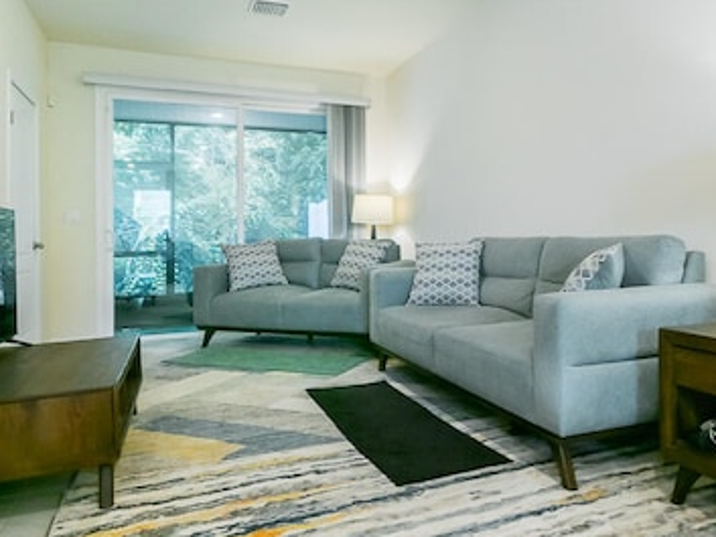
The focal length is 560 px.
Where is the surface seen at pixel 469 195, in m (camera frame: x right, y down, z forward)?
(0.87, -0.56, 4.19)

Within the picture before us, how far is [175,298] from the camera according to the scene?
5468mm

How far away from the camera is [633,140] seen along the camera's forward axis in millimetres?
2594

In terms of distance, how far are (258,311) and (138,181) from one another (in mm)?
1866

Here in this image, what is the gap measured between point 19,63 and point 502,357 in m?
3.81

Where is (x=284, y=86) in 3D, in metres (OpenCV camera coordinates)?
(-0.68, -1.78, 5.49)

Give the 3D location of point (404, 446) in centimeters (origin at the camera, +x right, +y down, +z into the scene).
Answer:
(20, 73, 228)

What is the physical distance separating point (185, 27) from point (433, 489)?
160 inches

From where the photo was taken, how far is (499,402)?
2.17 m

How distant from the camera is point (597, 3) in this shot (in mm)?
2788

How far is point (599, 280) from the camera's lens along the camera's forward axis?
216 centimetres

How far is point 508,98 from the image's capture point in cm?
363

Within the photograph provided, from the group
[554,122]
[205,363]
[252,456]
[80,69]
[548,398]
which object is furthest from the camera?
[80,69]

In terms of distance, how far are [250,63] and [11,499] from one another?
171 inches

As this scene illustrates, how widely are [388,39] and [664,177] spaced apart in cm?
292

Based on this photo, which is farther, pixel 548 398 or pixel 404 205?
pixel 404 205

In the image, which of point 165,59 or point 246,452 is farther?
point 165,59

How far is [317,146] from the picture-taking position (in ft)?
18.9

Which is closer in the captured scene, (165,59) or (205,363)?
(205,363)

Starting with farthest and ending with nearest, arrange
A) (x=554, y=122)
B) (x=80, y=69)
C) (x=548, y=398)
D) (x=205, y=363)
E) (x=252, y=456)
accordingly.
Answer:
(x=80, y=69), (x=205, y=363), (x=554, y=122), (x=252, y=456), (x=548, y=398)

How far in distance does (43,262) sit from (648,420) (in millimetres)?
4715

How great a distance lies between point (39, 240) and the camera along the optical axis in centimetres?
480

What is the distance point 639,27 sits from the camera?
253cm
